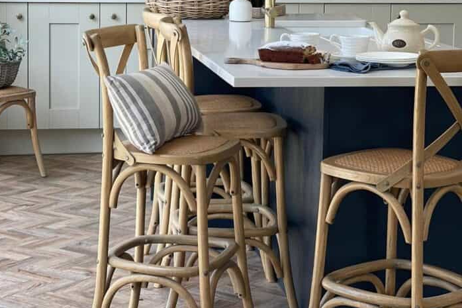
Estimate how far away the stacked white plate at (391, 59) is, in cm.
284.2
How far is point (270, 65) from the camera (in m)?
2.81
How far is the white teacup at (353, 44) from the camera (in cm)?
306.4
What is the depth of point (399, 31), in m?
3.12
